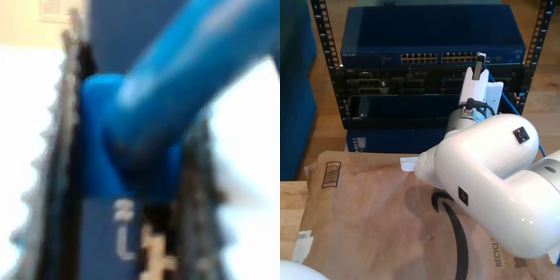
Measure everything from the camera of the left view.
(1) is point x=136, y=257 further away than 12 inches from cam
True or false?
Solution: False.
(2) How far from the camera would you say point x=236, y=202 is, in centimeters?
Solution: 7.9 centimeters.
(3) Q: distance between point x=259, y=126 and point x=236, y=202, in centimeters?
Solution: 1.6 centimeters.
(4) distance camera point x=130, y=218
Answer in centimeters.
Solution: 13.3 centimeters.
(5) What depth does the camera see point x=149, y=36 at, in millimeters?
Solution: 131 millimeters.
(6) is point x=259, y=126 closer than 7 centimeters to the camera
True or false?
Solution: False.
